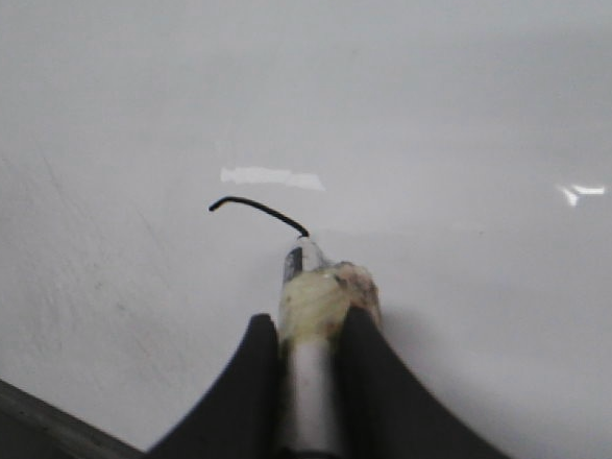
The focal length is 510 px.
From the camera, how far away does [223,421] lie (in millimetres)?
73

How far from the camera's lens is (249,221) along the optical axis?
0.723ft

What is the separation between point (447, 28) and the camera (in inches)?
6.58

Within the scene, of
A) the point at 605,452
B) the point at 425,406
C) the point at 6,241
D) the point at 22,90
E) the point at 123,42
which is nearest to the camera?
the point at 425,406

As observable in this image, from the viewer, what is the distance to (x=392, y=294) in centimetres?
19.0

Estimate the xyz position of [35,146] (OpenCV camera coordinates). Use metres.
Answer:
(-0.151, -0.046, 0.286)

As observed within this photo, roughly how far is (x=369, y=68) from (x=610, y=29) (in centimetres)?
7.4

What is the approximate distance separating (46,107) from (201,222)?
0.395 ft

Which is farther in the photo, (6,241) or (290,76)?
(6,241)

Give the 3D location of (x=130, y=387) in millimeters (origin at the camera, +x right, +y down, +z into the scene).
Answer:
(-93, 84, 277)

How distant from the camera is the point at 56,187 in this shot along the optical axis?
11.14 inches

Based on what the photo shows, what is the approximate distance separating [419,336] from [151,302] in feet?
0.457

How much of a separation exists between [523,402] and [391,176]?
0.087 m

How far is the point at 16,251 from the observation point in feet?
1.021

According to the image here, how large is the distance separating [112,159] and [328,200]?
12.5 cm

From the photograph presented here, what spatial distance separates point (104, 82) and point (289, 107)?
0.360 ft

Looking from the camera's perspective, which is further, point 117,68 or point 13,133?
point 13,133

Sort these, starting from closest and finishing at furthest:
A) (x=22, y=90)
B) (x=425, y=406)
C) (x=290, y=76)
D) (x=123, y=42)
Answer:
(x=425, y=406) → (x=290, y=76) → (x=123, y=42) → (x=22, y=90)

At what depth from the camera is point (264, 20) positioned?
20.3 centimetres

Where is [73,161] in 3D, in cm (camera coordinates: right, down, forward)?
(-12.4, -3.6, 27.3)

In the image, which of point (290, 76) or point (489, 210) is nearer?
point (489, 210)

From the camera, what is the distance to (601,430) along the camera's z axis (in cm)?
15.9

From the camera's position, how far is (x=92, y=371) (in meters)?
0.292
